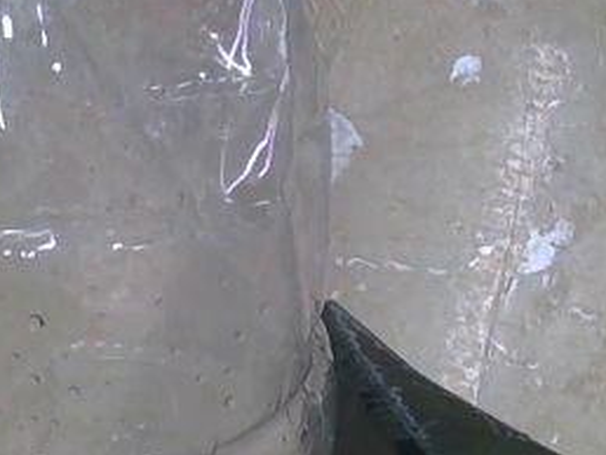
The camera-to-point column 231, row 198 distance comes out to 9 centimeters.
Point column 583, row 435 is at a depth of 28 centimeters.
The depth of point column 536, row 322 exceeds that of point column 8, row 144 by 20 centimeters.
